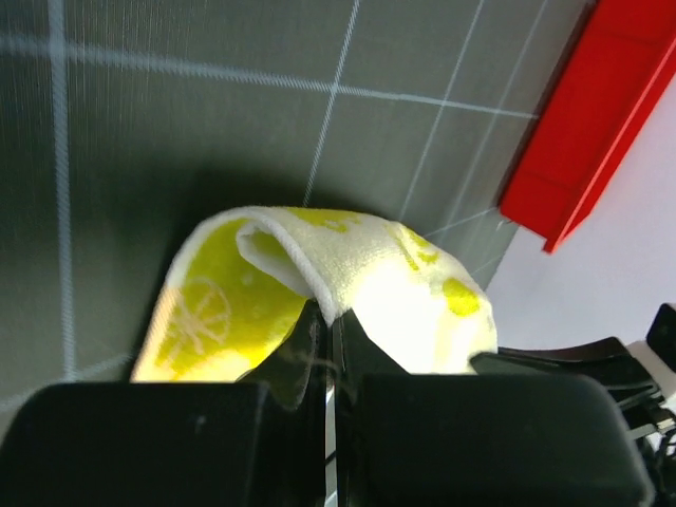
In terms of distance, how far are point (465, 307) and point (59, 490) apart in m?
0.28

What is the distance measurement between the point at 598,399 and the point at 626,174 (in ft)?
2.48

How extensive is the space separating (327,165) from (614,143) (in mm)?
343

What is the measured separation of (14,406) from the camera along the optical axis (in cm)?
13.3

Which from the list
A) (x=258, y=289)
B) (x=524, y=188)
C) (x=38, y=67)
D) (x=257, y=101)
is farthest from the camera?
(x=524, y=188)

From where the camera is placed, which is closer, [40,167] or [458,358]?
[40,167]

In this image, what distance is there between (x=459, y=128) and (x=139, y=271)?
9.40 inches

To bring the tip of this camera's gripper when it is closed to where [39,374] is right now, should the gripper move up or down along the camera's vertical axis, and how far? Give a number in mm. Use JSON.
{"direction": "down", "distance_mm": 21}

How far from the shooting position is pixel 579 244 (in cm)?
70.4

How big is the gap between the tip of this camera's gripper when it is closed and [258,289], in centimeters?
4.2

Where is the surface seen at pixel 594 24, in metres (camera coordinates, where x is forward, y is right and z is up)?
(0.395, 0.246, 0.223)

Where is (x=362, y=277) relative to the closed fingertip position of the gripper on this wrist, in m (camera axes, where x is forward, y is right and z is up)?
(0.000, 0.012, 0.011)

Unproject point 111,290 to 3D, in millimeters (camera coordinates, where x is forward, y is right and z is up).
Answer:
(139, -77, -12)

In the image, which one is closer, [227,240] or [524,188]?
[227,240]

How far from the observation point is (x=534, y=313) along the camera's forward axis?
2.563 ft

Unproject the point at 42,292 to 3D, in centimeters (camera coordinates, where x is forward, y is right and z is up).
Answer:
(12.1, -8.8, -1.1)

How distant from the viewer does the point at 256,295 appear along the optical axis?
17.8 cm

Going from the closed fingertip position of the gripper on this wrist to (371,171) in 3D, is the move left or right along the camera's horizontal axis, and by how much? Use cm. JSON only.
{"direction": "right", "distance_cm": 2.1}

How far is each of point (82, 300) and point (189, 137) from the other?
63mm

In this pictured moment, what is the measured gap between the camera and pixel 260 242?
15.0 centimetres

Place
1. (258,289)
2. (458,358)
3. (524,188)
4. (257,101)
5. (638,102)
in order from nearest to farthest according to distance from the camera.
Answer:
(257,101) < (258,289) < (458,358) < (638,102) < (524,188)

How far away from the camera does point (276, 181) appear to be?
6.92 inches

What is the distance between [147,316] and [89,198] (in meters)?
0.06

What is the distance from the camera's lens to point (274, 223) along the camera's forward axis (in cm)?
13.6

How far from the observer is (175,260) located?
0.501ft

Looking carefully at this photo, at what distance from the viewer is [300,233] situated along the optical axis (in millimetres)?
137
